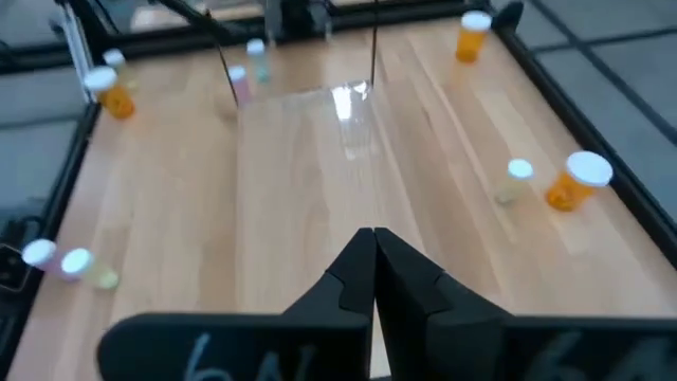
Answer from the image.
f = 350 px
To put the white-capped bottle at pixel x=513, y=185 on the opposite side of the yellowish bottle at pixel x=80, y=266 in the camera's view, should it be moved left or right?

Left.

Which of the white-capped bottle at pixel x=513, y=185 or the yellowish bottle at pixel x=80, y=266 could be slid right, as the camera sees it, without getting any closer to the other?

The white-capped bottle.

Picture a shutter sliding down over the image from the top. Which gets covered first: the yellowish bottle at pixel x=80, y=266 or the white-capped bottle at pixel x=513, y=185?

The white-capped bottle.

